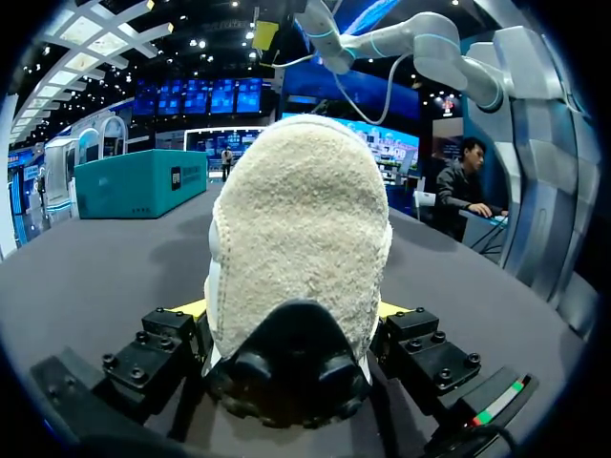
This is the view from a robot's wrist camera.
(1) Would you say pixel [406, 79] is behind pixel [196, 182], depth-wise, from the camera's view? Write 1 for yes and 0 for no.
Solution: 1
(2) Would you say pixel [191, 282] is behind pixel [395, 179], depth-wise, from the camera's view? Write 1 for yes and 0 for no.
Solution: 0
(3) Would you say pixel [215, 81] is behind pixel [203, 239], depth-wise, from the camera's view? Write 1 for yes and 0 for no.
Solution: 1
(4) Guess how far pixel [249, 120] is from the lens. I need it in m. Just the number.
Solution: 4.73
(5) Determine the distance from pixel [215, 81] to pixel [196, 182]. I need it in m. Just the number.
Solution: 5.52
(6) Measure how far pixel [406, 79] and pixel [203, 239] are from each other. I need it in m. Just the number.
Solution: 4.81
